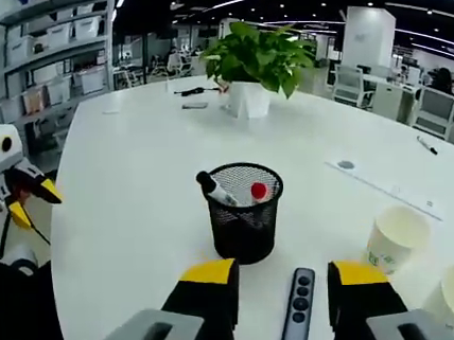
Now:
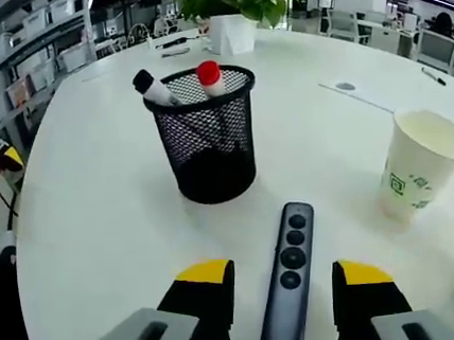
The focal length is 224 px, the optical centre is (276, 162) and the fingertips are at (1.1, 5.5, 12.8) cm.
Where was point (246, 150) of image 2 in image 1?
[270, 230]
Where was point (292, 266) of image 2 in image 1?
[300, 309]
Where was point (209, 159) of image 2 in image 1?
[239, 228]
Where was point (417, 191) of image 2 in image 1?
[386, 264]
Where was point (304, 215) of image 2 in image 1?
[308, 277]
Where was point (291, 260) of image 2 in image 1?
[299, 305]
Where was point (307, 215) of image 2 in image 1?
[310, 277]
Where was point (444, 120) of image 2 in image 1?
[414, 214]
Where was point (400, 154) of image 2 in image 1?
[375, 240]
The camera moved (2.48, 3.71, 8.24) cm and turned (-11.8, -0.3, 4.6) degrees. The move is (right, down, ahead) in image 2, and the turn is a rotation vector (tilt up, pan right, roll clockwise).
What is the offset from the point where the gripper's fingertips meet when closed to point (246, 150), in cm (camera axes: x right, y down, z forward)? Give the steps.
Same point in image 1: (270, 230)
Lens distortion: too large to triangulate
Estimated depth: about 18.3 cm
Right of the camera = (x - centre x) * depth / focal length = (246 - 276) * 18.3 / 224 = -2.5 cm
Down from the camera = (y - centre y) * depth / focal length = (150 - 162) * 18.3 / 224 = -1.0 cm
Offset = (right, down, depth) - fingertips = (-2.5, -1.0, 18.3) - (1.1, 5.5, 12.8) = (-3.6, -6.5, 5.5) cm
Between the fingers? no
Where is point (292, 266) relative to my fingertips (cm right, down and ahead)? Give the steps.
Same point in image 1: (300, 309)
Lens distortion: too large to triangulate
Estimated depth: about 13.5 cm
Right of the camera: about 1.1 cm
Down from the camera: about 6.8 cm
Offset = (right, down, depth) - fingertips = (1.1, 6.8, 13.5) - (1.1, 5.5, 12.8) = (0.0, 1.3, 0.7) cm
Between the fingers? maybe
